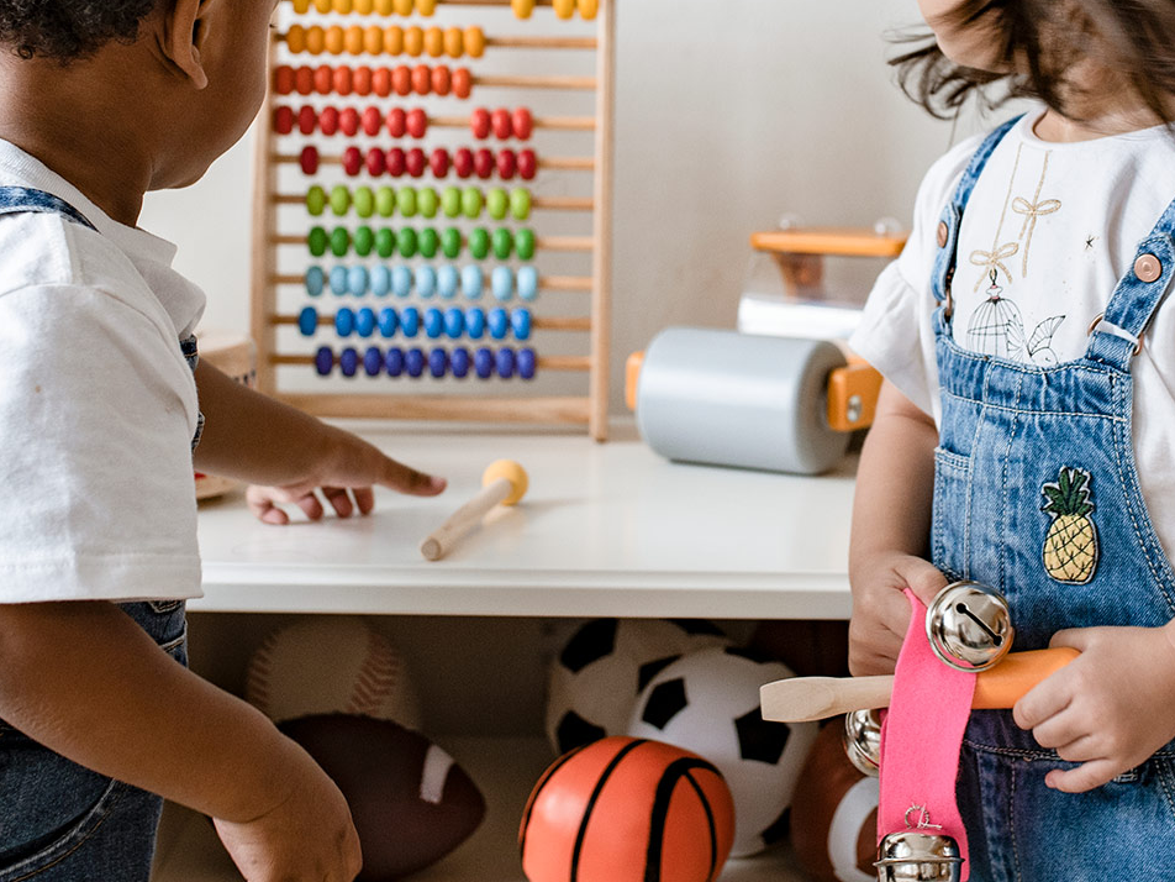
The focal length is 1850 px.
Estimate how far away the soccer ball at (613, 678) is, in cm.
140.3
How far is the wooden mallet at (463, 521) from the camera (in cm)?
124.4
